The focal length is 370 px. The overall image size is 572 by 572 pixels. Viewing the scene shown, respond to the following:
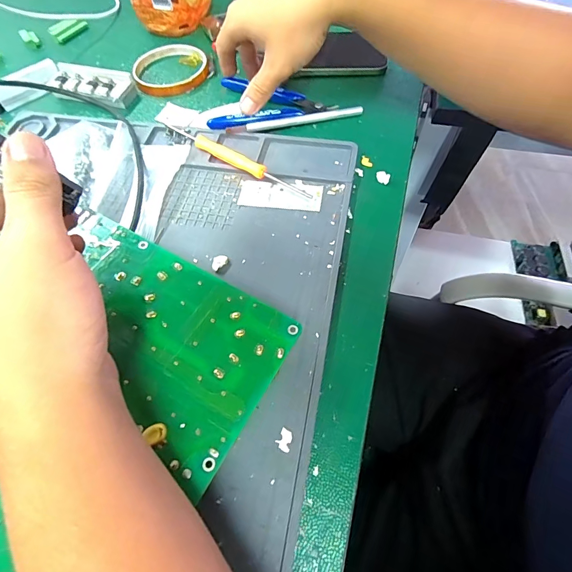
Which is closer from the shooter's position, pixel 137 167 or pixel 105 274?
pixel 105 274

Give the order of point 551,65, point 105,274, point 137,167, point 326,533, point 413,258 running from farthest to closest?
point 413,258
point 137,167
point 551,65
point 105,274
point 326,533

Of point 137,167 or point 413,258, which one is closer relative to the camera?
point 137,167

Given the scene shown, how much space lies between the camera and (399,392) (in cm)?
43.9

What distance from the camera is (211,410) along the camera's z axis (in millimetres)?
196

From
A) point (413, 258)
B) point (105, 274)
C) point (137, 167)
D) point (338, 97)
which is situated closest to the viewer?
point (105, 274)

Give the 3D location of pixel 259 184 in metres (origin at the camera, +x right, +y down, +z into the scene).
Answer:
(-0.023, -0.088, 0.318)

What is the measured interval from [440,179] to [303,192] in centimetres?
21.8

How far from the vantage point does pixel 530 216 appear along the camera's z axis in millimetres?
1312

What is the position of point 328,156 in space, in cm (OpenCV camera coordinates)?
(3.9, -11.7, 33.2)

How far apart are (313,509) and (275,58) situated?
12.60 inches

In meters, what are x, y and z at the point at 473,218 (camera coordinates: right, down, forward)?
(0.652, -0.236, 1.278)

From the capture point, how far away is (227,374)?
20.6 cm

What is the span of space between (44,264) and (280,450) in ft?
0.505

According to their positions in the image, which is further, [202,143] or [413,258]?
[413,258]

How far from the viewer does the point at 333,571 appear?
0.189 m

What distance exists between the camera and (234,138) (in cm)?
35.0

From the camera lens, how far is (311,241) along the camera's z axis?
28.6 cm

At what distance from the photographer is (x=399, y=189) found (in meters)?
0.311

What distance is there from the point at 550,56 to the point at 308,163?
19.4cm

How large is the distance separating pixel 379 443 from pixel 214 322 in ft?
1.213

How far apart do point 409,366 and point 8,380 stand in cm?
40.2

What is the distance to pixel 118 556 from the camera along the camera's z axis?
0.380 feet
